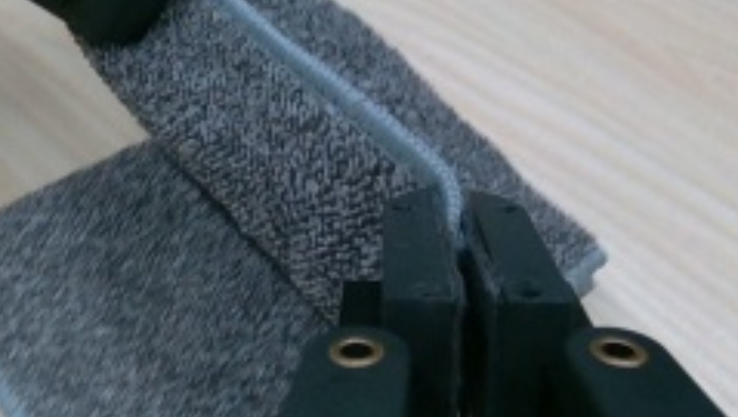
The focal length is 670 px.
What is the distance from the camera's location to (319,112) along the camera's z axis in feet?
0.451

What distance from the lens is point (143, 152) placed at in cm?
22.0

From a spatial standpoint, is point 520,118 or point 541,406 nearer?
point 541,406

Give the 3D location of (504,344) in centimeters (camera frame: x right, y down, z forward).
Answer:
(1.5, 1.5, 7.2)

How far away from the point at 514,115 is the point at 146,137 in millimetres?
137

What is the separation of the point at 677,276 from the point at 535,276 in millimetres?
164

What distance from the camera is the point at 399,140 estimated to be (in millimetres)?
107

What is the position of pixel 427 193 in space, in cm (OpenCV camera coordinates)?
(0.9, -0.2, 9.9)

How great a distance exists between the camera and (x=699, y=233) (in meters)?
0.228

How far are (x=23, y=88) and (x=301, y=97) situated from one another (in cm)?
16.1

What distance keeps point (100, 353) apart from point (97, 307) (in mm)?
14

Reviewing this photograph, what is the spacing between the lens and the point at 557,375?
0.228 feet

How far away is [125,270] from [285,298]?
0.158ft

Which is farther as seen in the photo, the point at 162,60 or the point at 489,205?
the point at 162,60

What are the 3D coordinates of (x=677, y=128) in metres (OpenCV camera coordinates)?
(0.122, -0.032, 0.260)

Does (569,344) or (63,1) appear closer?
(569,344)

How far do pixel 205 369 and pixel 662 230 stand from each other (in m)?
0.157

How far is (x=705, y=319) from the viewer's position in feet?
0.680

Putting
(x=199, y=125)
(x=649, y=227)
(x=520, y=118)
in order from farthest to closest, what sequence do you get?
(x=520, y=118)
(x=649, y=227)
(x=199, y=125)

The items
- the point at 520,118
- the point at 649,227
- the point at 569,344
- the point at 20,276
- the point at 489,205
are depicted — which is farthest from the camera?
the point at 520,118

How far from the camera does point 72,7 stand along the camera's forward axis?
159mm

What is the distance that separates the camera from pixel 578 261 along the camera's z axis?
0.168m

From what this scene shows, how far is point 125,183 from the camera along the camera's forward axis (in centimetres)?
21.3
